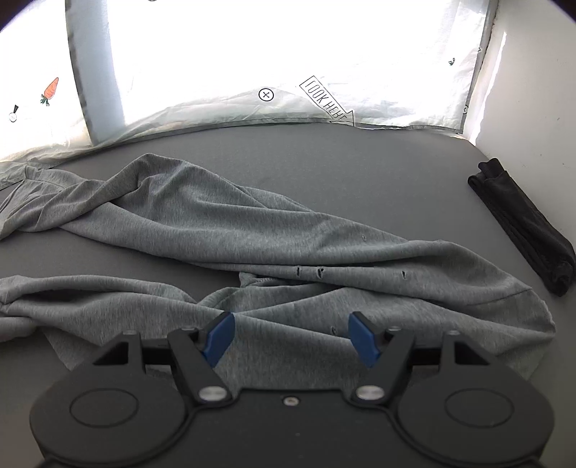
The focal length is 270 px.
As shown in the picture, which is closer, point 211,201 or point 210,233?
point 210,233

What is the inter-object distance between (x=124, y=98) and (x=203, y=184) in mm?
283

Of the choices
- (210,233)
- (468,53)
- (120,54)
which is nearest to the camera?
(210,233)

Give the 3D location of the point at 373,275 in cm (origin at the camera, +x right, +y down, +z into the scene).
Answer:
(6.4, 2.0, 20.8)

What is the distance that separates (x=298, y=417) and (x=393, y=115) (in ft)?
1.952

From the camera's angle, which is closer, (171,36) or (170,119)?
(171,36)

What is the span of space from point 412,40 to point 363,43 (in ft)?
0.356

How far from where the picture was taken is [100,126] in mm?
371

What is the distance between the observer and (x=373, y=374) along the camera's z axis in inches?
2.51

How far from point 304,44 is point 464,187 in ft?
1.287

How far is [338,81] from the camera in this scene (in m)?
0.450

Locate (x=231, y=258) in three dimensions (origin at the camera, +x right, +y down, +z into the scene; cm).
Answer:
(-5.7, 0.7, 23.7)

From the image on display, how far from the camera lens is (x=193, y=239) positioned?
0.243m

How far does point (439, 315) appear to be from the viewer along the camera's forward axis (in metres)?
0.171

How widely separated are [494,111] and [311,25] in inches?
18.05

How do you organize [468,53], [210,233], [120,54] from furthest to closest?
[468,53]
[120,54]
[210,233]

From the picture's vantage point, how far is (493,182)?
1.181 feet

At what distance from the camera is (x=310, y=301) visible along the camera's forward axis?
197 millimetres

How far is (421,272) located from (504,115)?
1.764 ft

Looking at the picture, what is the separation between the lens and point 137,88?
1.147 ft

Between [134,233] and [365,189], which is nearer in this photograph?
[134,233]

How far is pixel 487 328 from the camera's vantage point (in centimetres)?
17.9

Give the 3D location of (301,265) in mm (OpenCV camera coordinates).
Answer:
(7, 13, 231)
